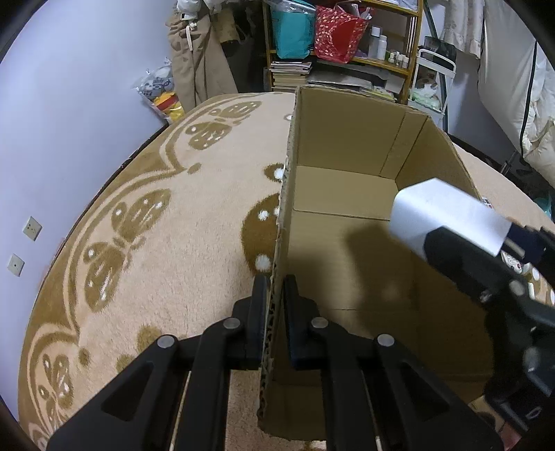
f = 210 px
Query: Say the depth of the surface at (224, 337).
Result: roughly 2.7 inches
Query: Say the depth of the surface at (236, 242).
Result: roughly 8.5 inches
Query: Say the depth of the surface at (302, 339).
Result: roughly 2.8 inches
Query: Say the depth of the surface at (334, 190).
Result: roughly 9.3 inches
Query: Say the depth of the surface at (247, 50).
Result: roughly 32.6 inches
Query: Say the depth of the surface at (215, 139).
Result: roughly 13.1 inches
